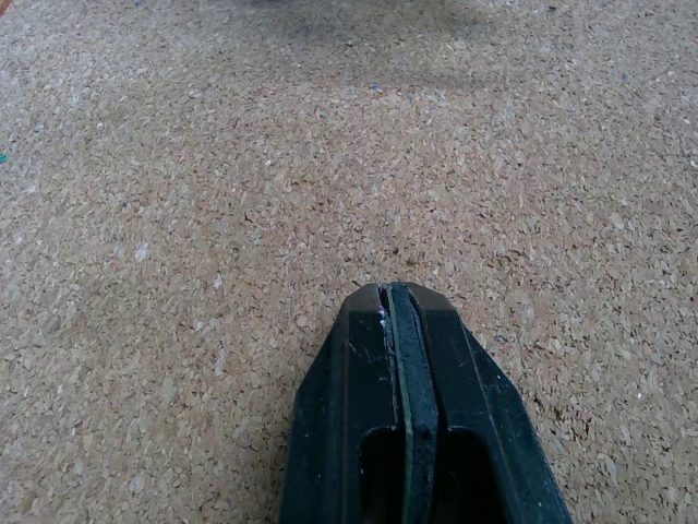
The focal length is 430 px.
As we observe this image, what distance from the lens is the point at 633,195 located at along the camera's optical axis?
4.53 inches

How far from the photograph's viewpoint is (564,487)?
0.282 ft

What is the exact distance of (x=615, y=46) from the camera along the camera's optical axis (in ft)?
0.46

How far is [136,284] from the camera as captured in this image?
11.0cm

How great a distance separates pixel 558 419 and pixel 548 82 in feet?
0.33

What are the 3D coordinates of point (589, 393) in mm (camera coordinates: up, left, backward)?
(-28, -53, -93)

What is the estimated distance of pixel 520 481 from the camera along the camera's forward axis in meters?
0.05

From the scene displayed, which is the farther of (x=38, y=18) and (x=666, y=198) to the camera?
(x=38, y=18)

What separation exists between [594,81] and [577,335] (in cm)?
8.5

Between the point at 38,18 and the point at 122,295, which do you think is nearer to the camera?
the point at 122,295

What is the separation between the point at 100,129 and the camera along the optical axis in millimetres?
135

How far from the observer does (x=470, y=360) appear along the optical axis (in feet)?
0.23

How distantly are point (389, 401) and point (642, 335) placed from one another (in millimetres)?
73

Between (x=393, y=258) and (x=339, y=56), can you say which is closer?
(x=393, y=258)

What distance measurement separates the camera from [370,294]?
0.297ft

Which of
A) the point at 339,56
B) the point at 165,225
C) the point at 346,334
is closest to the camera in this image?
the point at 346,334

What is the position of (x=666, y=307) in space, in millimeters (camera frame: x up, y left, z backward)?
(-10, -76, -101)

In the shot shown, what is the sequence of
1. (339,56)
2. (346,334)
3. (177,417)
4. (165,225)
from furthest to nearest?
(339,56)
(165,225)
(177,417)
(346,334)

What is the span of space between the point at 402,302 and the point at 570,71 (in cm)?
10.4

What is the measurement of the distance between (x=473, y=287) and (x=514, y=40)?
92 millimetres

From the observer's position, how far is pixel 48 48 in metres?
0.15

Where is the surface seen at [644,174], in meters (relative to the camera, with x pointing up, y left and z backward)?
(0.025, -0.082, -0.118)

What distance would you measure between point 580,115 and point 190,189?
0.385ft
